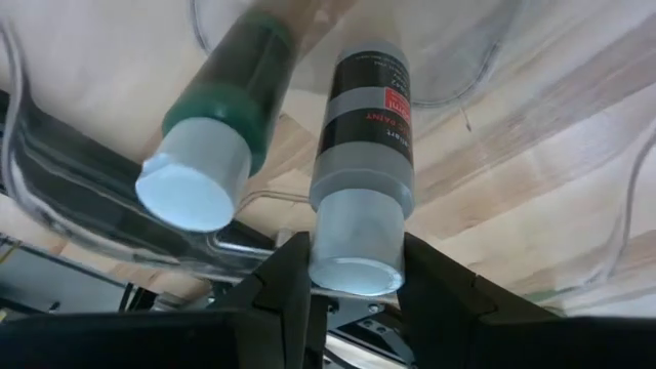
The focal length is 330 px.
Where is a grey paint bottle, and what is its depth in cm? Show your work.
Location: (363, 178)
Edges: (315, 167), (412, 167)
Apparent span = 412 − 315 = 97 px
Real span ≈ 3.1 cm
Distance from the camera = focal length × real span / apparent span = 330 × 3.1 / 97 = 10.5 cm
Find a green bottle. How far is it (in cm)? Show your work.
Location: (221, 116)
Edges: (178, 98), (268, 143)
Apparent span = √((268 − 178)² + (143 − 98)²) = 101 px
Real span ≈ 2.9 cm
Distance from the camera = focal length × real span / apparent span = 330 × 2.9 / 101 = 9.5 cm
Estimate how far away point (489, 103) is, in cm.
17.6
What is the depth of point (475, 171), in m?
0.21
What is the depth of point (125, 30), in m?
0.16
